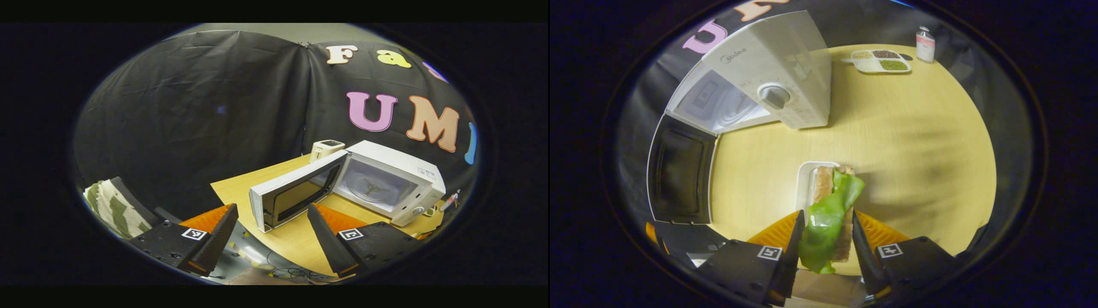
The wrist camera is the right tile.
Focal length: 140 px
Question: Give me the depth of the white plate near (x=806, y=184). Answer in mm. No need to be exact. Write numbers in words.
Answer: two hundred twenty-three millimetres

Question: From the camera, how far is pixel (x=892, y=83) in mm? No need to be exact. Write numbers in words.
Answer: two hundred forty-five millimetres

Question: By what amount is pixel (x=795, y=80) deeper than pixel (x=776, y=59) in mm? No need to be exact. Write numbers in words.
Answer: thirty-seven millimetres

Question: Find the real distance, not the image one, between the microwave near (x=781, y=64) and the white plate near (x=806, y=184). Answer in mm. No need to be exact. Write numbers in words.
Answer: one hundred ninety-nine millimetres

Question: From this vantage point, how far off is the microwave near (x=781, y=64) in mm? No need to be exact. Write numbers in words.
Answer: one hundred seven millimetres

